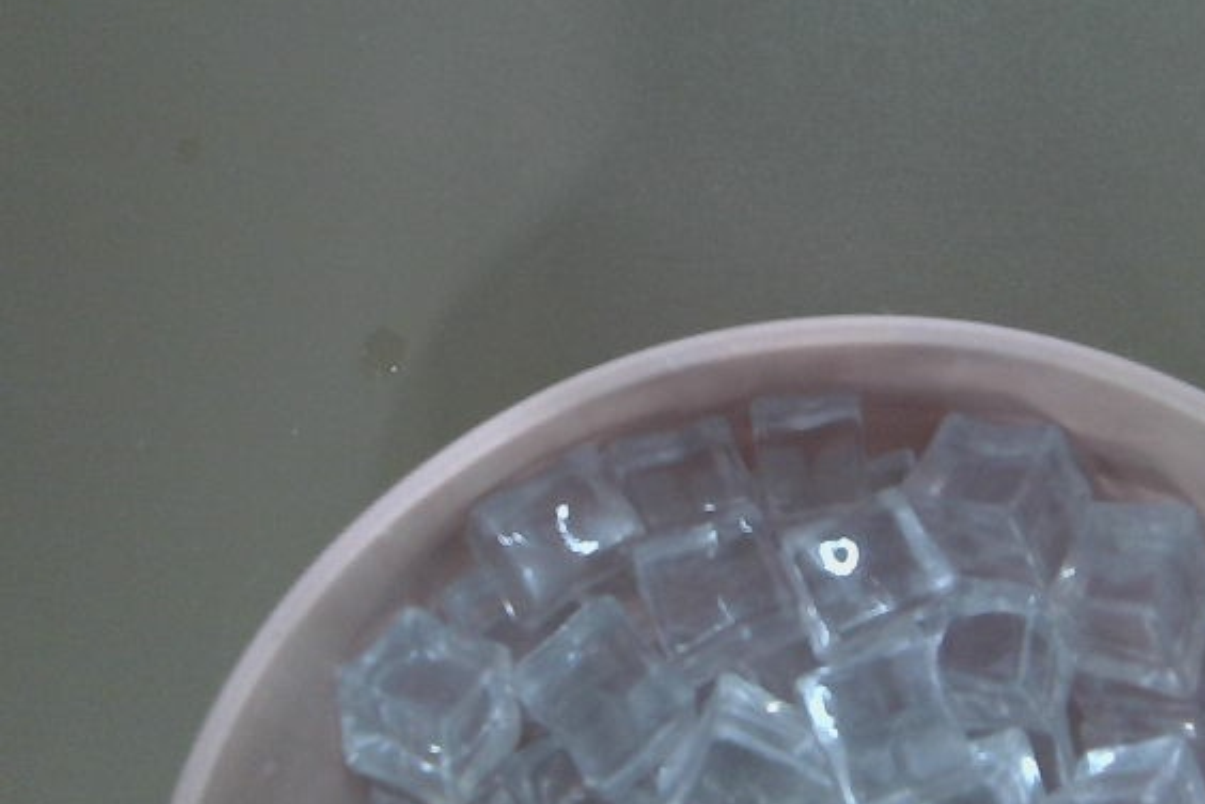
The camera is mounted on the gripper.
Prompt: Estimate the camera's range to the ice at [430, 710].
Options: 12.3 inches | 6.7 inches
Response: 6.7 inches

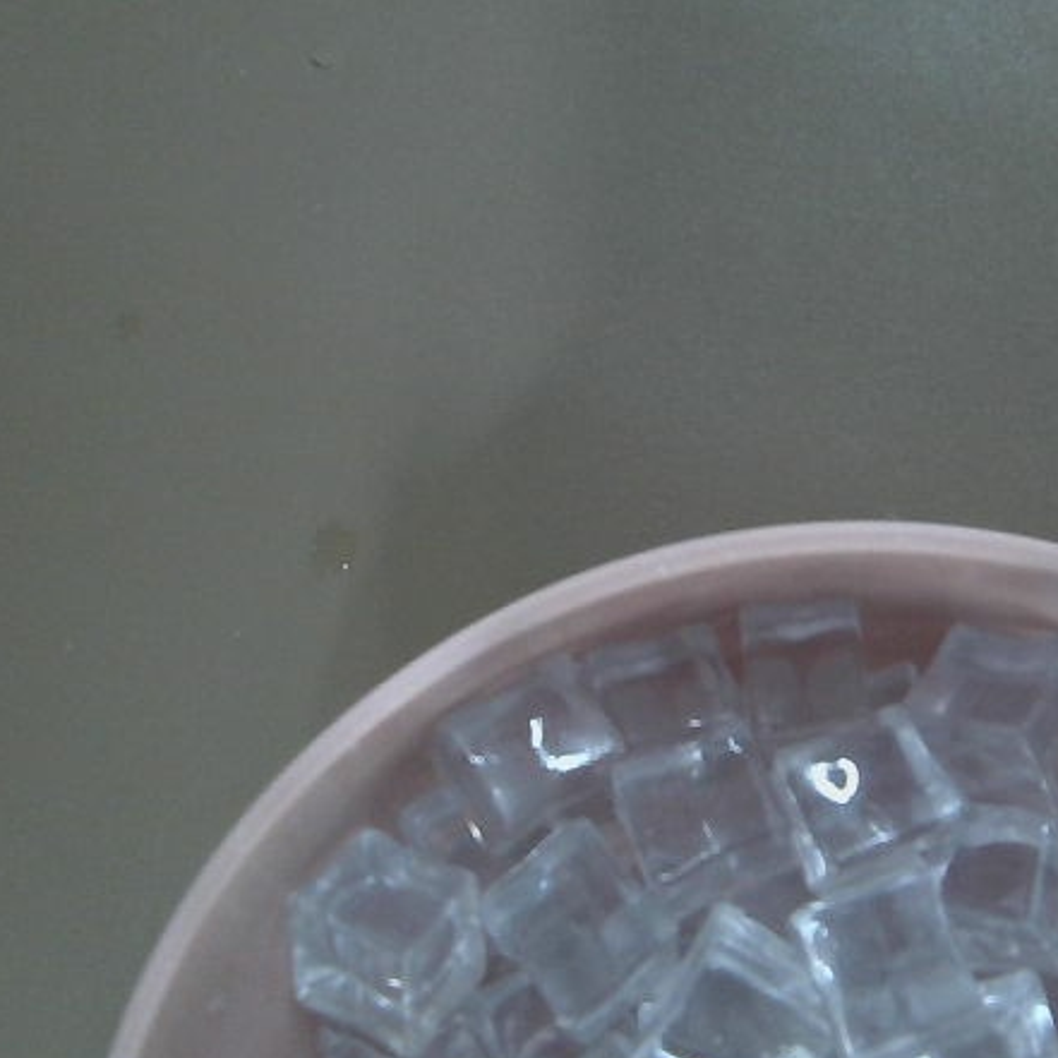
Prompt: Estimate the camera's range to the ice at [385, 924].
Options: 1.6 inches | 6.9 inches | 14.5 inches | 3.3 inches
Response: 6.9 inches

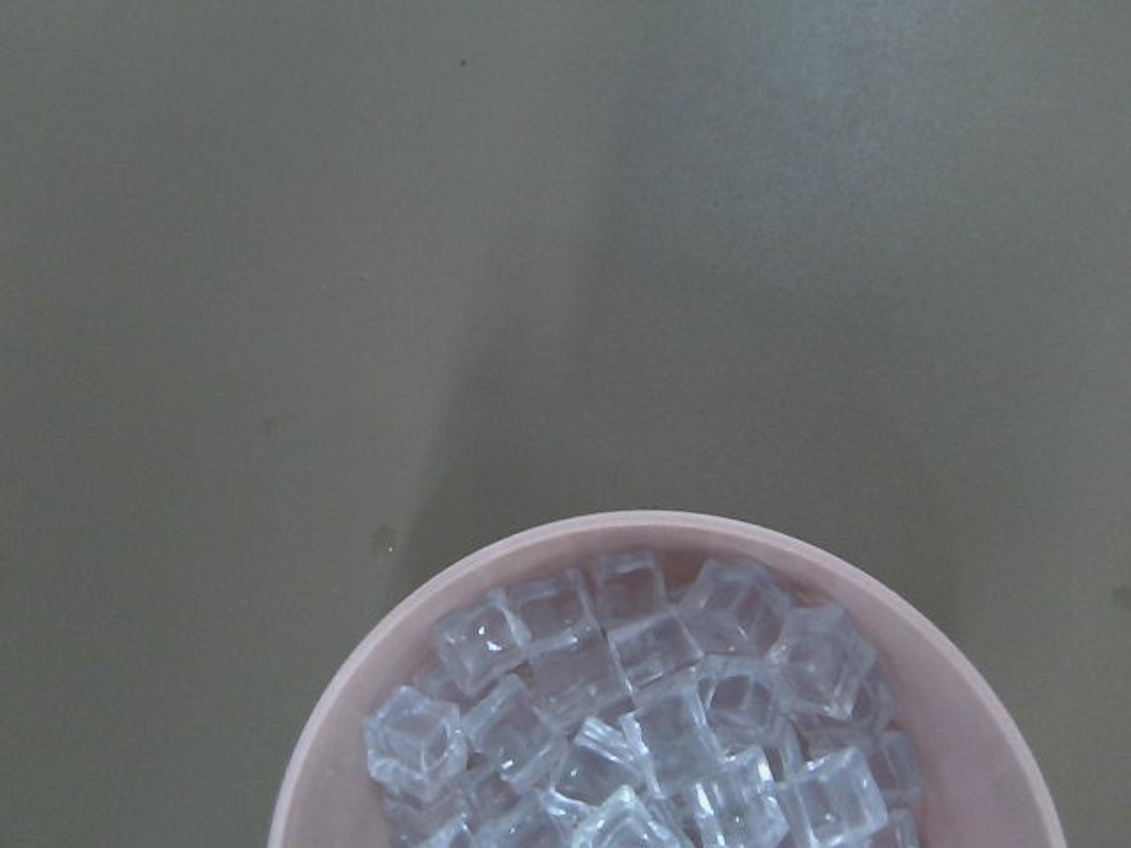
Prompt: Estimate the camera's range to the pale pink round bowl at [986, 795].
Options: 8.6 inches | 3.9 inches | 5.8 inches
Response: 8.6 inches

